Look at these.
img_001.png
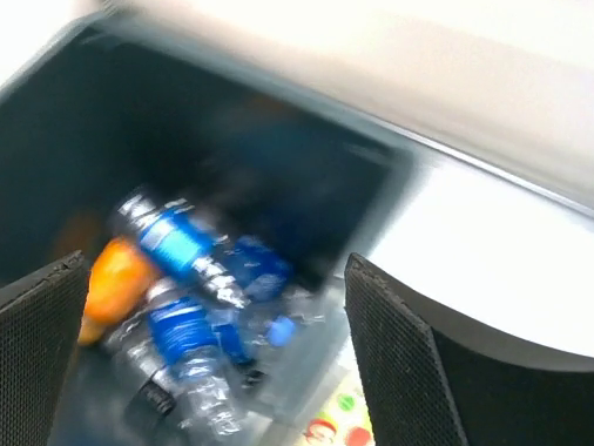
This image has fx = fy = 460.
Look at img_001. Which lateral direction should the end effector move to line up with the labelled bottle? left
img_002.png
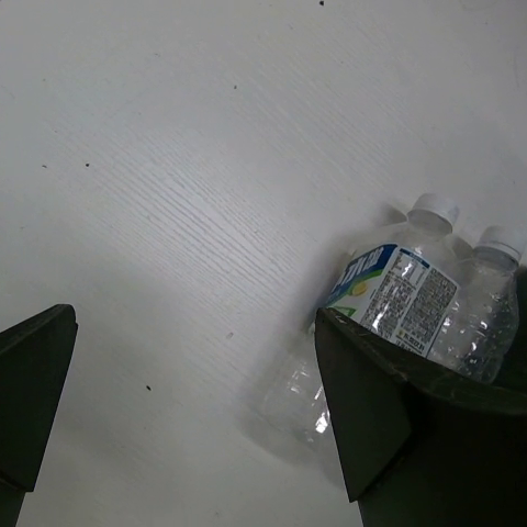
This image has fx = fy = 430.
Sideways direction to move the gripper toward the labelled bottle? right
